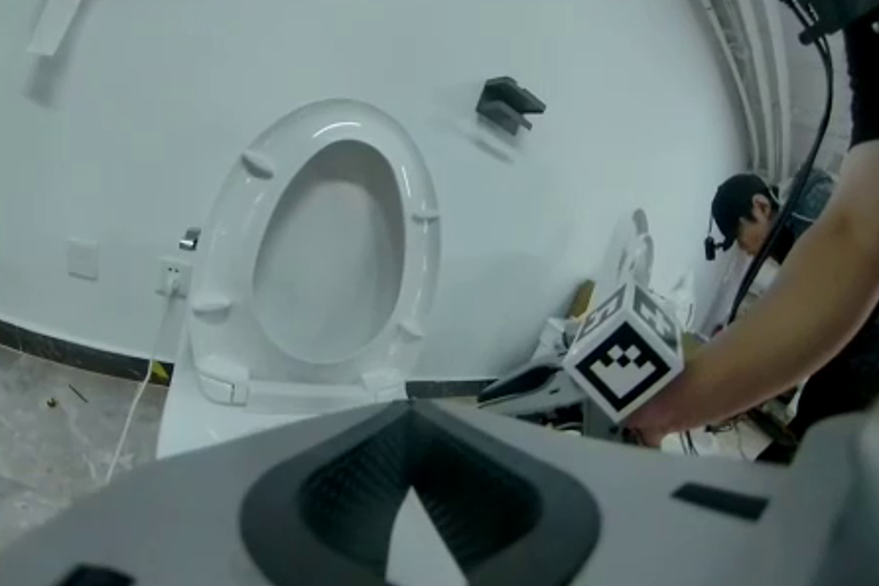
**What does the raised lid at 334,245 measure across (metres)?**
Approx. 0.336m.

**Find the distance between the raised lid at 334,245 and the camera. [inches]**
Approx. 17.9in.

